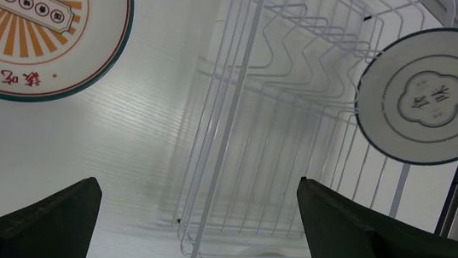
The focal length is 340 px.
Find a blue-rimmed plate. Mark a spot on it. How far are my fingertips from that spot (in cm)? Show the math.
Where the fingertips would meet: at (197, 184), depth ≈ 14.9 cm
Blue-rimmed plate: at (420, 91), depth ≈ 39.9 cm
Forward = object depth - fingertip depth = 39.9 - 14.9 = 25.0 cm
Right of the fingertips ≈ 25.7 cm
Down from the fingertips ≈ -8.0 cm
Total distance = sqrt(forward^2 + right^2 + down^2) = sqrt(25.0^2 + 25.7^2 + (-8.0)^2) = 36.7 cm
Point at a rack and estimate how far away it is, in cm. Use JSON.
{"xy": [310, 8], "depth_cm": 47.8}
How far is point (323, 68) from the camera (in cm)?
50.6
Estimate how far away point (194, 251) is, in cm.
36.6
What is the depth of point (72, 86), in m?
0.329
